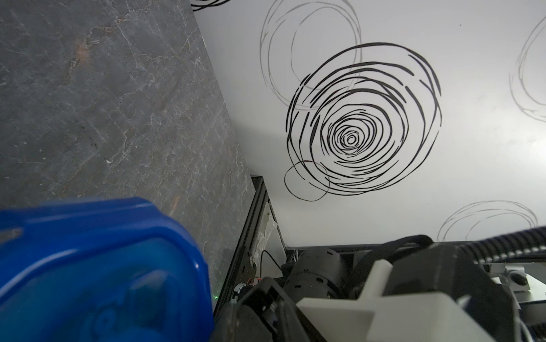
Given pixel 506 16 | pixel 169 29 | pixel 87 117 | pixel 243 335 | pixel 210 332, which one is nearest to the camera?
pixel 210 332

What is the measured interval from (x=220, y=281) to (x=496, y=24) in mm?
588

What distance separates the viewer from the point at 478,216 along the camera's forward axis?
0.584 metres

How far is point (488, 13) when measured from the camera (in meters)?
0.393

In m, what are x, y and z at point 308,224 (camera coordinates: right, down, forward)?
(0.102, 0.150, 0.683)

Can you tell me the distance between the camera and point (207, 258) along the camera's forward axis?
1.087 ft

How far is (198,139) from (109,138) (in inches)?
5.96

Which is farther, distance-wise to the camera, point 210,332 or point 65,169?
point 65,169

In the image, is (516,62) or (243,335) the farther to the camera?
(516,62)

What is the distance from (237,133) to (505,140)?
1.804ft

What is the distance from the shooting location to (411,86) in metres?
0.459

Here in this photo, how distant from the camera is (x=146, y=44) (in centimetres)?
27.1

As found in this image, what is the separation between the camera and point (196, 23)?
39.2 cm

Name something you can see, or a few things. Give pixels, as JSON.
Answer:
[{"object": "blue lid", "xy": [73, 289]}]

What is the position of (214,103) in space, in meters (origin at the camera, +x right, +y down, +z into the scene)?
(-0.110, -0.115, 0.416)

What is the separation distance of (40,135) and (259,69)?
15.40 inches

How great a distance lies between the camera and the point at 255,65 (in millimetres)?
474

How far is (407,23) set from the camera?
412mm
